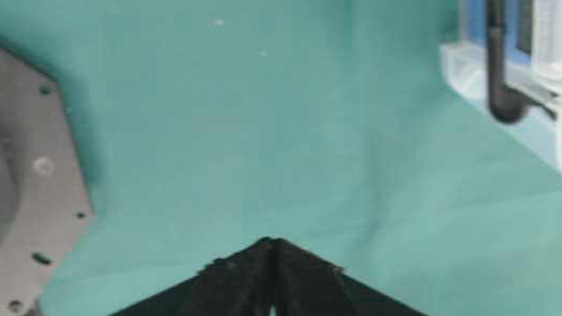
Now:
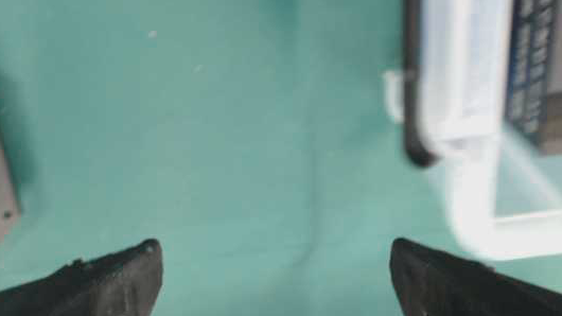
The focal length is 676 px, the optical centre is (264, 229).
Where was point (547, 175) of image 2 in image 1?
out of view
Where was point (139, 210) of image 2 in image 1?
[206, 201]
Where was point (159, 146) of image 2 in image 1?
[225, 135]
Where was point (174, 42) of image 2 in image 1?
[239, 28]
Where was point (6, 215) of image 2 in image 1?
[80, 216]
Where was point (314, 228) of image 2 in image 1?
[377, 205]
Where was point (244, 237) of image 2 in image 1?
[309, 220]
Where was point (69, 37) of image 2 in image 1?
[136, 31]
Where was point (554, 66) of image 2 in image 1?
out of view
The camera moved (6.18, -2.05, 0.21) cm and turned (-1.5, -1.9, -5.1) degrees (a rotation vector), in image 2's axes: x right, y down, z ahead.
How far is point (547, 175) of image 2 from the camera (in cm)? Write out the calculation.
Same point in image 1: out of view, so can't triangulate
Depth ≈ 32.2 cm
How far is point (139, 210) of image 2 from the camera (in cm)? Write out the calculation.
Same point in image 1: (206, 201)
Lens distortion: small
With the camera's turn undone = (206, 201) rotated by (1.5, 1.9, 5.1) degrees = (232, 179)
Shift in x = 232 − 139 = 93 px
Pixels from centre = 232 − 264 = -32 px
Depth = (focal length × move right − pixels from centre × move ahead) / shift = (676 × 6.18 − (-32) × 0.21) / 93 = (4177.68 − (-6.72)) / 93 = 4184.4 / 93 = 45.0 cm
